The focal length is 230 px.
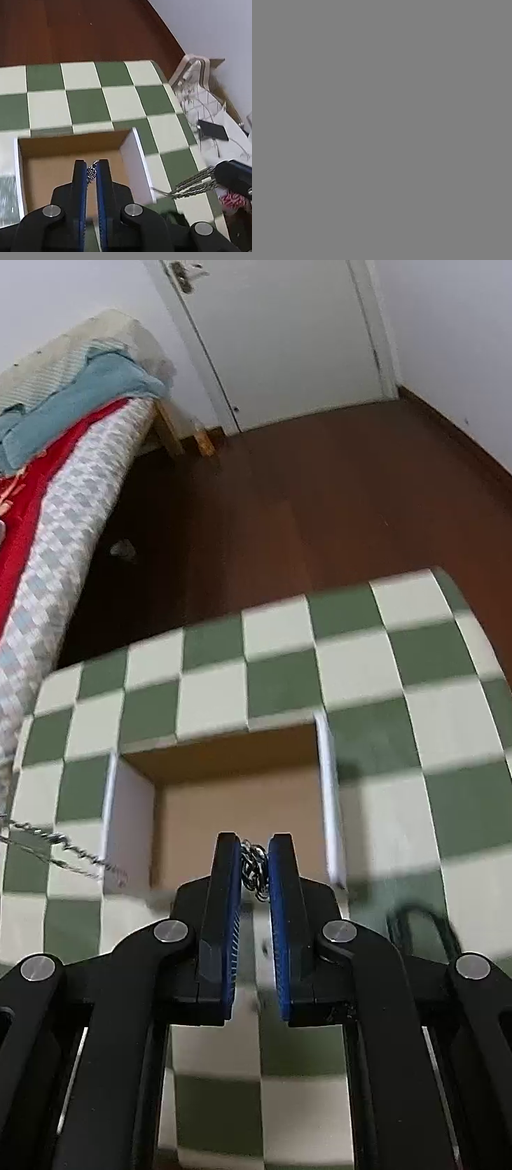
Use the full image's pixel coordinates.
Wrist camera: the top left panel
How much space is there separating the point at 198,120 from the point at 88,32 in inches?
31.64

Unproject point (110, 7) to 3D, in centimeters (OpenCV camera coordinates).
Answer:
(-8.5, -81.8, 141.6)

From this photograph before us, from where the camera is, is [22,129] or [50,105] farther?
[50,105]

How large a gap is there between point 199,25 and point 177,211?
103.5cm

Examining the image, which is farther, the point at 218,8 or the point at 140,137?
the point at 218,8

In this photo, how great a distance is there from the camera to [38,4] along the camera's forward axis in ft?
3.990

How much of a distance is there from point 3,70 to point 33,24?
2.911ft

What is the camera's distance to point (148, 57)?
1262 millimetres

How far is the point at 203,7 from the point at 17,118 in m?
1.081

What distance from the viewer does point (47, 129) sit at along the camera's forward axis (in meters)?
0.380

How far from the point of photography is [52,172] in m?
0.345

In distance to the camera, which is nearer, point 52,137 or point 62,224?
point 62,224

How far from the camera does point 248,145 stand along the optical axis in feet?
2.739

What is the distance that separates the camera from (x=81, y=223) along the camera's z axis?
76mm

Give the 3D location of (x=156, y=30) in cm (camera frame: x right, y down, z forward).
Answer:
(22.4, -64.2, 143.9)

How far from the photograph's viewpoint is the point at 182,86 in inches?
34.06

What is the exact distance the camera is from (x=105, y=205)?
0.085m

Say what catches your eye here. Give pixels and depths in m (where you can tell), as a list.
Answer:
- small round pendant [91,172]
- open white cardboard box [139,148]: 0.337 m
